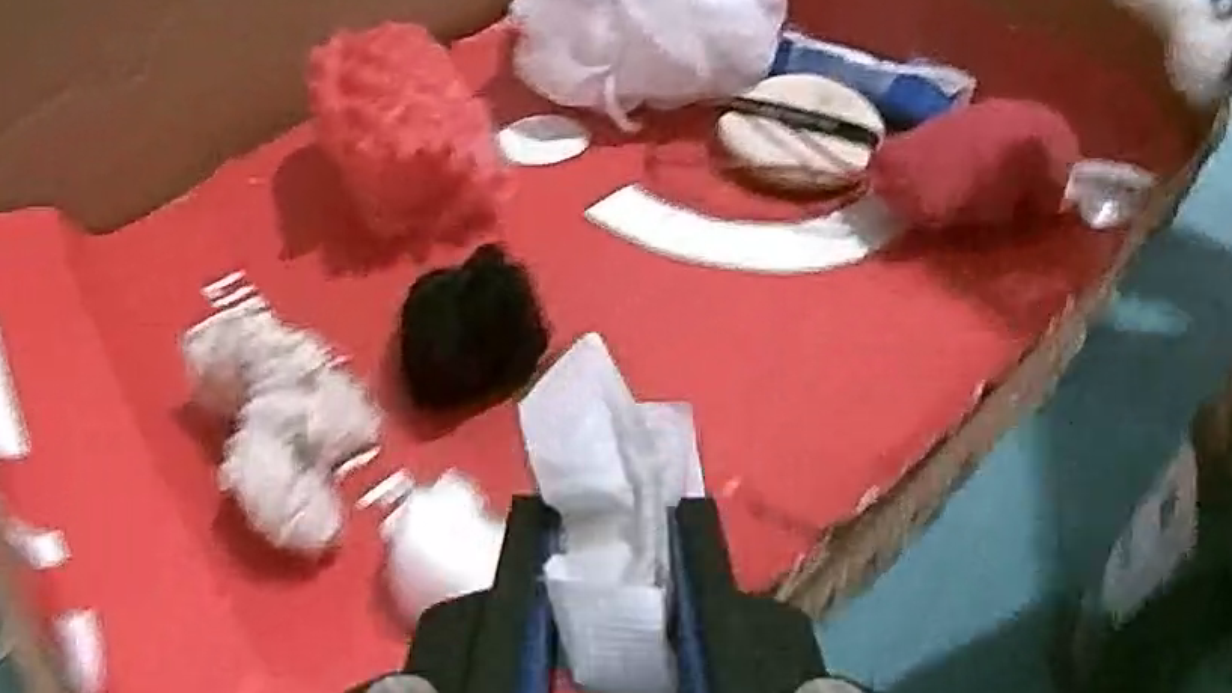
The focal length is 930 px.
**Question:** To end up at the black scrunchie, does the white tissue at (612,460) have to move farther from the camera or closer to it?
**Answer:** Farther

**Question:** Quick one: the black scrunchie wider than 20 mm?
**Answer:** Yes

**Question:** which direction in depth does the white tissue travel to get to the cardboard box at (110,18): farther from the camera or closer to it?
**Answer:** Farther

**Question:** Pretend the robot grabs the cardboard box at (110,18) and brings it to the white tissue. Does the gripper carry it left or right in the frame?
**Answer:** Right

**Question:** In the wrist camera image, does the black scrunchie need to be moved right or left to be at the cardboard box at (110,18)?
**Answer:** Left

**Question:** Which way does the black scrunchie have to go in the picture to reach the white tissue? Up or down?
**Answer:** Down

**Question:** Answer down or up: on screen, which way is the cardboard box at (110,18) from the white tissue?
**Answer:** Up

